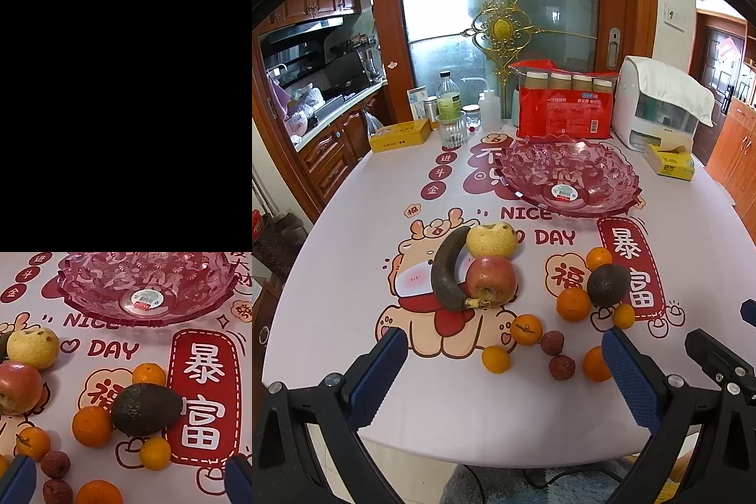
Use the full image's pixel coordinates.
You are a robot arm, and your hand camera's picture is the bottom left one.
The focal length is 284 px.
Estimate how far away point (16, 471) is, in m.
0.101
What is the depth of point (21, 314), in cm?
47.3
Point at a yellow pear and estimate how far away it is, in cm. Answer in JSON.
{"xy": [32, 348], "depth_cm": 34.5}
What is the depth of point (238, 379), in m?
0.356
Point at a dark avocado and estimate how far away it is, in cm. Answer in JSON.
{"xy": [147, 409], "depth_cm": 28.7}
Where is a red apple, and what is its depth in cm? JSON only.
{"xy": [14, 387], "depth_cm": 30.9}
